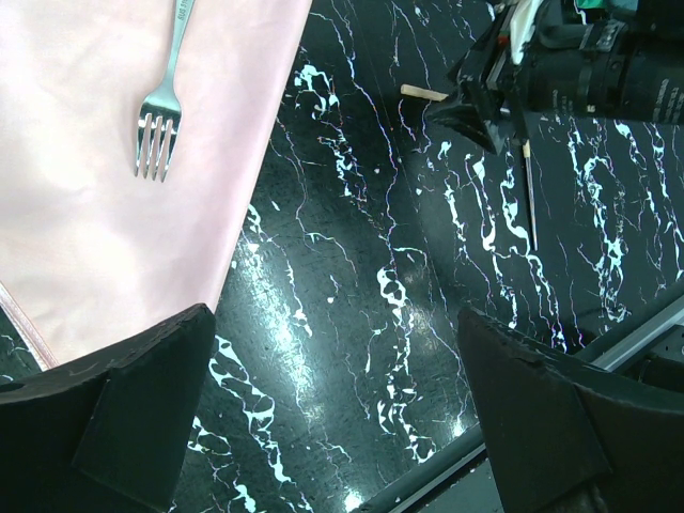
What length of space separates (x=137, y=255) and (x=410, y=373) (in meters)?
0.27

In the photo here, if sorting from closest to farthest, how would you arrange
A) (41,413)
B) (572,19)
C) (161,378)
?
(41,413) < (161,378) < (572,19)

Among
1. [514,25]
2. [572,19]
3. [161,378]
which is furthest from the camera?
[572,19]

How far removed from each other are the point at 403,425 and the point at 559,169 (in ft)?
1.12

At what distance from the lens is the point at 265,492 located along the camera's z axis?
35.5 centimetres

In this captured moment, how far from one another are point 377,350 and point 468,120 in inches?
8.66

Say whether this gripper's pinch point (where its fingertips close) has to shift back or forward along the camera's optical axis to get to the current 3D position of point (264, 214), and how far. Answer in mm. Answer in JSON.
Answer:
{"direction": "forward", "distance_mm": 197}

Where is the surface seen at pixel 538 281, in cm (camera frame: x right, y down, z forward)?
(22.3, 2.4, 47.6)

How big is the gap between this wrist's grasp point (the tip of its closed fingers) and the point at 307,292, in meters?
0.22

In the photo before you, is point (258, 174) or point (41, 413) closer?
point (41, 413)

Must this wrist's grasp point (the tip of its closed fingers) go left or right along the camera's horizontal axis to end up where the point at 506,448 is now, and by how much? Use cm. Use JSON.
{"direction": "right", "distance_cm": 4.4}

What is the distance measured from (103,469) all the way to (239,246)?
0.27 metres

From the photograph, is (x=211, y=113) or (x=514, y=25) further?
(x=211, y=113)

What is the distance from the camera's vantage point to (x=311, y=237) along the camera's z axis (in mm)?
363

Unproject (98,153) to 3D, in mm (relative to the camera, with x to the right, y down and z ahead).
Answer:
(-174, -76, 293)

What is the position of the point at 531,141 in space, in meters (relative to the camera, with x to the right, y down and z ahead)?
(0.211, -0.133, 0.464)

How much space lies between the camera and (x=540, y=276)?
478mm

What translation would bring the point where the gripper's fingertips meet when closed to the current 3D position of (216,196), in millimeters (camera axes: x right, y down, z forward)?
(-98, -70, 177)

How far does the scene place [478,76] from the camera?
0.892ft

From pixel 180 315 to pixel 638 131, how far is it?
62.9cm

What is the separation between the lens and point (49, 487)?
6.6 centimetres

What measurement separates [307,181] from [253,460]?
0.793ft

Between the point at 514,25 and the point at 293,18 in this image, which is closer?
the point at 514,25

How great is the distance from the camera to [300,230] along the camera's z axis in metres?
0.36

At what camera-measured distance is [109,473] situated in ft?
0.26

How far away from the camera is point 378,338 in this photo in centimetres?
39.4

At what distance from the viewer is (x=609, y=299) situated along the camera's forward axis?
53.0 centimetres
